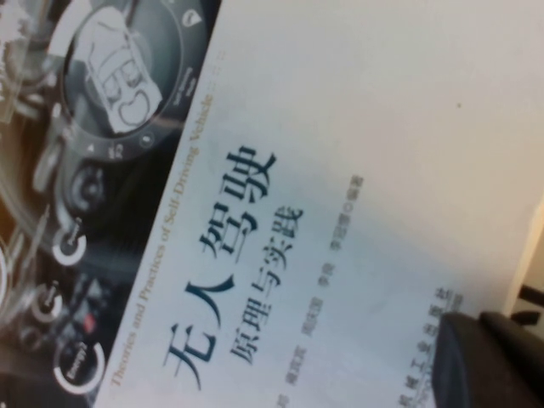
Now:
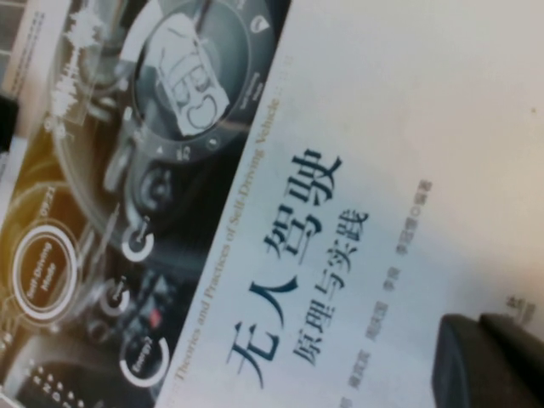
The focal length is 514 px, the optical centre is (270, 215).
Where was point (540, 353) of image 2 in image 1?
on the gripper
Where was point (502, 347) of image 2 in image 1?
on the gripper
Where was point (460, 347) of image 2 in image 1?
on the gripper
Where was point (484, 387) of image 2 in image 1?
on the gripper
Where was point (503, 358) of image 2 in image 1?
on the gripper
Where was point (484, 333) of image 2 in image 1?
on the gripper
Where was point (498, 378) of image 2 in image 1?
on the gripper
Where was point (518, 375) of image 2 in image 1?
on the gripper
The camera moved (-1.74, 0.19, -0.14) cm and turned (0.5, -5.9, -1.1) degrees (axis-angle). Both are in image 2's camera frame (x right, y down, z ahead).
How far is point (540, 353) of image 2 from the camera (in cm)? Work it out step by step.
Match in image 1: it moves with the camera, so can't triangulate
Depth: about 9.6 cm
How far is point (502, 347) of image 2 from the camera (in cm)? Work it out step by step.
Match in image 1: it moves with the camera, so can't triangulate
Depth: about 9.9 cm
